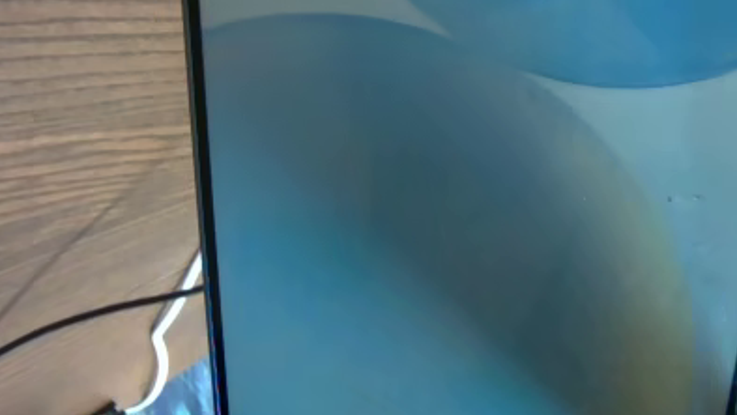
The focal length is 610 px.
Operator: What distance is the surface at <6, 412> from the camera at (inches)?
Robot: 17.8 inches
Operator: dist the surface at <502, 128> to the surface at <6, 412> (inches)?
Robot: 19.3 inches
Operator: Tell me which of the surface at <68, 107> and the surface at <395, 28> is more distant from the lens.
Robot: The surface at <68, 107>
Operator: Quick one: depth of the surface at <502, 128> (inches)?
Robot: 2.8 inches
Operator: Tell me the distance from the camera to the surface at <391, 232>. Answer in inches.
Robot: 3.0 inches
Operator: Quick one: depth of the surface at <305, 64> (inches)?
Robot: 2.8 inches
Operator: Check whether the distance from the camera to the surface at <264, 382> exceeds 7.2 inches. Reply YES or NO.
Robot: NO
